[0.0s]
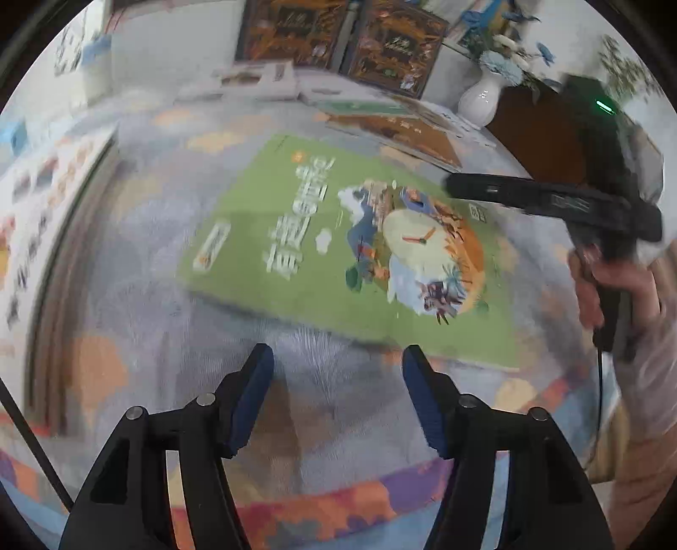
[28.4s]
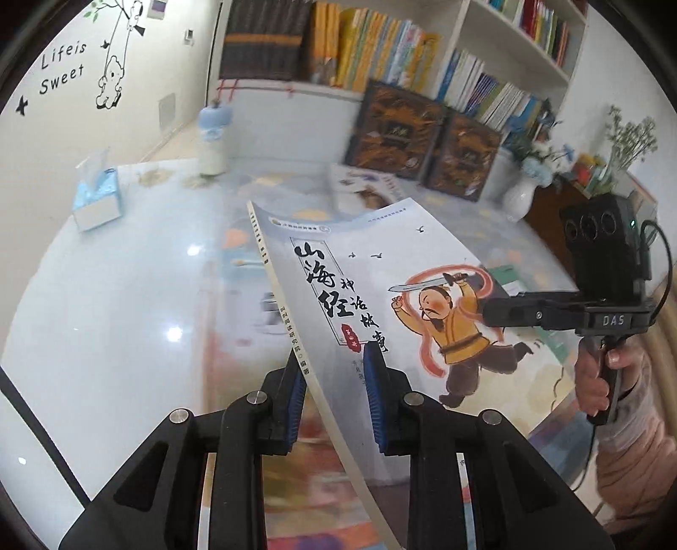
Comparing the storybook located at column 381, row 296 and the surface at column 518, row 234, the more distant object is the surface at column 518, row 234.
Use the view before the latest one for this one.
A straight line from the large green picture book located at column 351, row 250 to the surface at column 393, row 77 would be 510 mm long.
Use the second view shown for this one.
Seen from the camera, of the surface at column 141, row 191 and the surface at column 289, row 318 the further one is the surface at column 141, row 191.
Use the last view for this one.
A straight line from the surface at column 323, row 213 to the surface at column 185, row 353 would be 301 mm long.
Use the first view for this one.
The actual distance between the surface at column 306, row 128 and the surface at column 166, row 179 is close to 151 mm.
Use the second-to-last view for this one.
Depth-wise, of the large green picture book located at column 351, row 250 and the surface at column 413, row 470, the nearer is the surface at column 413, row 470.
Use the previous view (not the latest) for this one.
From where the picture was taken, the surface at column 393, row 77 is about 425 mm away.
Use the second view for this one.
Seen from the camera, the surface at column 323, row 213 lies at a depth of 418 mm.
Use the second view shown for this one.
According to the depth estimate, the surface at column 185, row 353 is 215 mm from the camera.
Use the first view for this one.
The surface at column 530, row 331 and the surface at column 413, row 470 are 155 mm apart.
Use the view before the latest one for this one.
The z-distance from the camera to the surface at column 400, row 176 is 229 mm.
